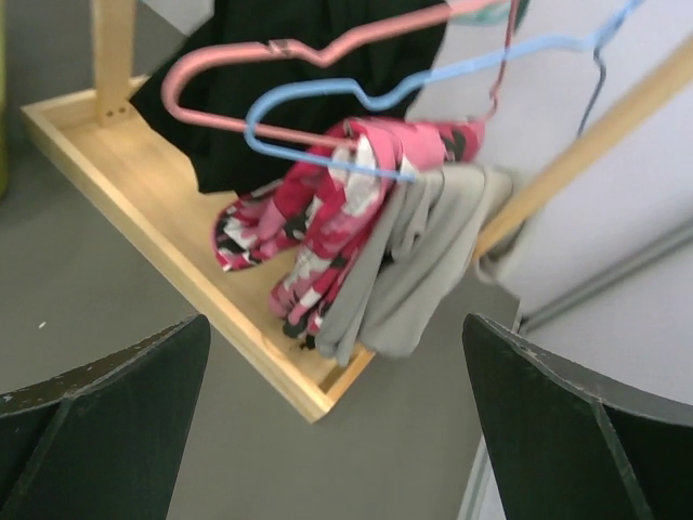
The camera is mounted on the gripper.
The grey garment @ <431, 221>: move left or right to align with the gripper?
Left.
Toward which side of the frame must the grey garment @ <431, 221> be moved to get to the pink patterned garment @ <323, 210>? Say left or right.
Left.
